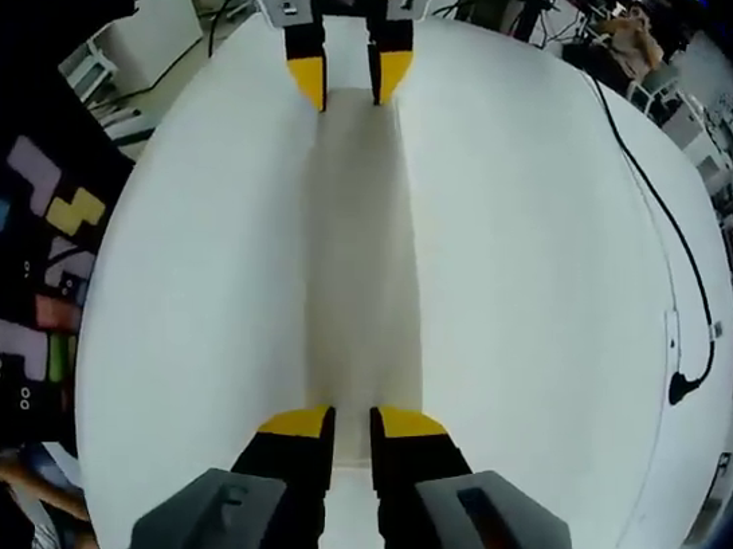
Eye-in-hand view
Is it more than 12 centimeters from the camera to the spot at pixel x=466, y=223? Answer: yes
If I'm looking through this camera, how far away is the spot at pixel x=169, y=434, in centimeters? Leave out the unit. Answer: 13.1
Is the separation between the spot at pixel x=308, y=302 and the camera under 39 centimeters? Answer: yes
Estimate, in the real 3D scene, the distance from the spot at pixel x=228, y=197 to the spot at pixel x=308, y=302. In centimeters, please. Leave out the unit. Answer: 9.9
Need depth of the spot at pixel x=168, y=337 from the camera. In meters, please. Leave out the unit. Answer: 0.150
